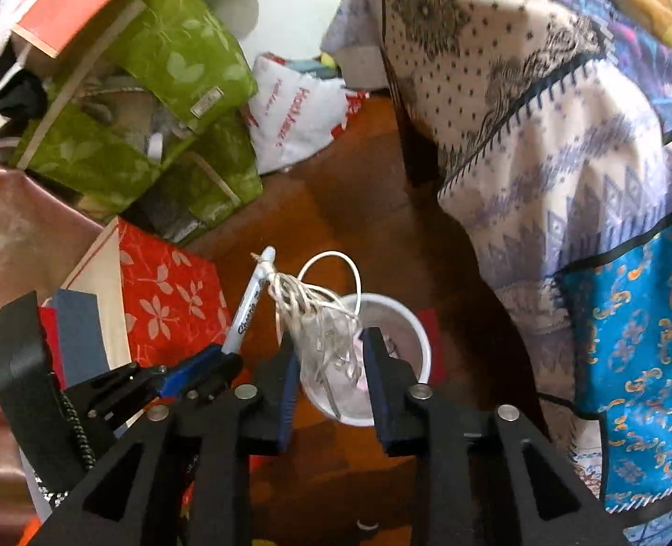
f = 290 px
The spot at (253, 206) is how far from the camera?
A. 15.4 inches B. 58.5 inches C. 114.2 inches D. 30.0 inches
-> D
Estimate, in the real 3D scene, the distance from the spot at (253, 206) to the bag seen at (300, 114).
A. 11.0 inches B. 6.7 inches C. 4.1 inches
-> A
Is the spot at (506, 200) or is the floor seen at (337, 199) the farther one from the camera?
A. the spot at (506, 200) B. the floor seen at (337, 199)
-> B
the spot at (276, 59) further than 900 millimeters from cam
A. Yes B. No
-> B
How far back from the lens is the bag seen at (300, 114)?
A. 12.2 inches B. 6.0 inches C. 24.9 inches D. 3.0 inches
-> C
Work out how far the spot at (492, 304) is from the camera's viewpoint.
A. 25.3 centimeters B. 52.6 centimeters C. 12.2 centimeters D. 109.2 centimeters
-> B
